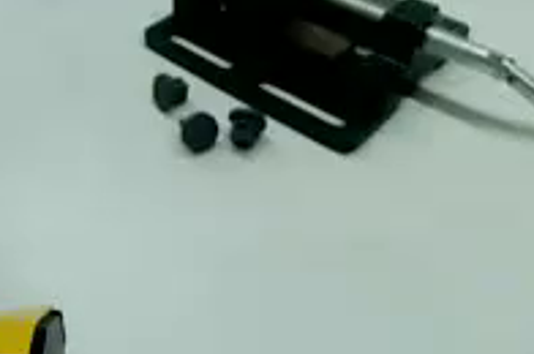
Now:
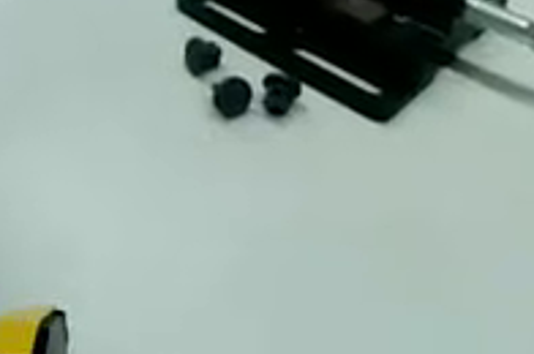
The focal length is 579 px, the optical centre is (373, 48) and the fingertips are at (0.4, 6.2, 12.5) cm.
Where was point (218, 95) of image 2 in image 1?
[185, 131]
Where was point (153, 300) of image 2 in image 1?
[132, 325]
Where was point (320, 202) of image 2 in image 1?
[288, 232]
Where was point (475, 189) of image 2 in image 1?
[440, 215]
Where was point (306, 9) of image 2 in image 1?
[272, 43]
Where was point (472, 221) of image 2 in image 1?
[438, 247]
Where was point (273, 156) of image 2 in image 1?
[242, 186]
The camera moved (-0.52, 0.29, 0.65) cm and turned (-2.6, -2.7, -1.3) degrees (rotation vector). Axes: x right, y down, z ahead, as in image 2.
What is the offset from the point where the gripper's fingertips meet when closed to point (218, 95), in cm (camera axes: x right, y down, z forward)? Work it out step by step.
Same point in image 1: (185, 131)
Lens distortion: small
Without the rotation = (185, 131) rotated by (2.6, 2.7, 1.3) degrees = (214, 99)
Parallax in x = 214 - 218 = -4 px, too small to triangulate
Depth by eye ≈ 24.9 cm
Right of the camera ≈ -6.9 cm
Down from the camera ≈ 2.1 cm
Offset = (right, down, depth) - fingertips = (-6.9, 2.1, 24.9) - (0.4, 6.2, 12.5) = (-7.3, -4.1, 12.4) cm
Between the fingers? no
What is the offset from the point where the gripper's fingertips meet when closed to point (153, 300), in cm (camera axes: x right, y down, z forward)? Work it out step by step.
Same point in image 1: (132, 325)
Lens distortion: too large to triangulate
Depth by eye ≈ 17.5 cm
Right of the camera ≈ -7.5 cm
Down from the camera ≈ 8.6 cm
Offset = (right, down, depth) - fingertips = (-7.5, 8.6, 17.5) - (0.4, 6.2, 12.5) = (-7.9, 2.4, 5.0) cm
Between the fingers? no
